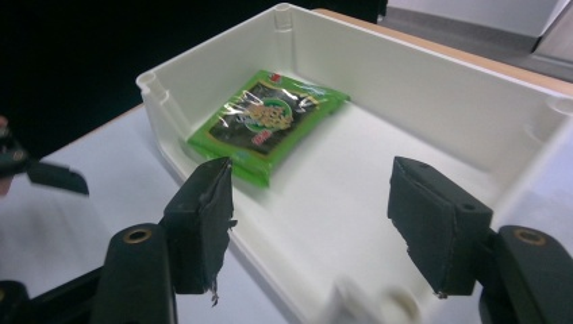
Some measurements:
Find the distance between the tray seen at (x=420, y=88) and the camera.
25.9 cm
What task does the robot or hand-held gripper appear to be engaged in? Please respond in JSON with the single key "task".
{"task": "picking up or placing a packet in a bin"}
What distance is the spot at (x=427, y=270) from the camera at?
8.0 cm
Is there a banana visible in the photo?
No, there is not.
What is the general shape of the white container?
Rectangular, with an open top
